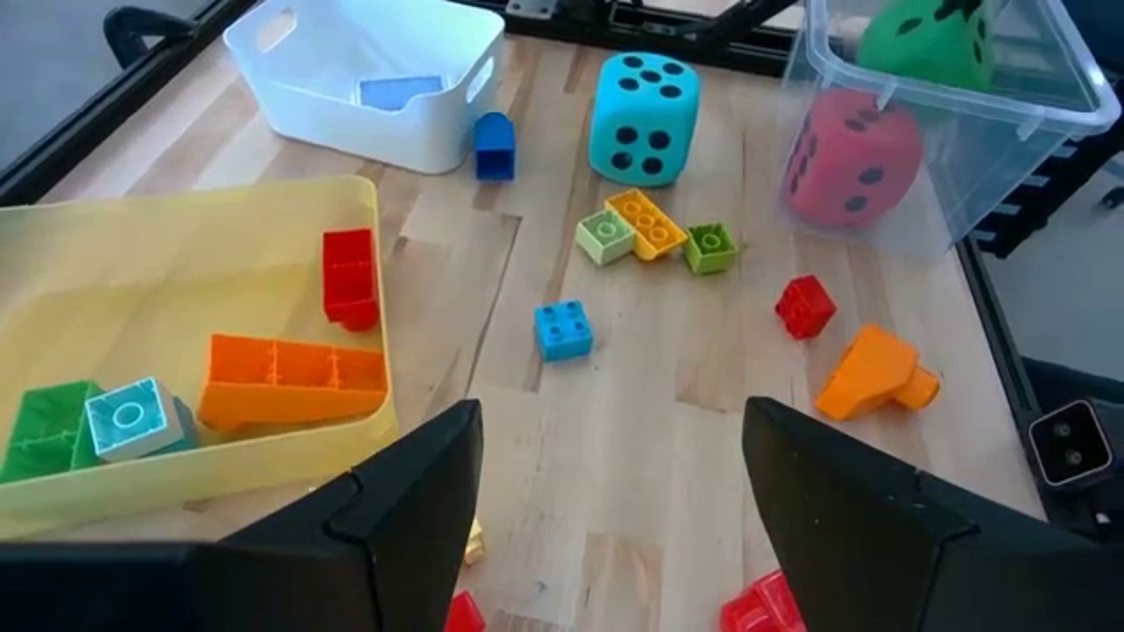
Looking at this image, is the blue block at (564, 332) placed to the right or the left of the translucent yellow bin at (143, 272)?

right

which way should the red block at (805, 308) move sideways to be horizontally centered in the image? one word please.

left

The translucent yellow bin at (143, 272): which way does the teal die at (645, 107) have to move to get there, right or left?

left

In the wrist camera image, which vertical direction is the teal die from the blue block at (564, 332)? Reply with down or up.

up

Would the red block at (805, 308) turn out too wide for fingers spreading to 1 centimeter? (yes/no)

yes

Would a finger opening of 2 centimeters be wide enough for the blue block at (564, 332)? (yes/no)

no

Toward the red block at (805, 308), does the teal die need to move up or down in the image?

down

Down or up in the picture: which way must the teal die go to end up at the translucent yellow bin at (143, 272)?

down

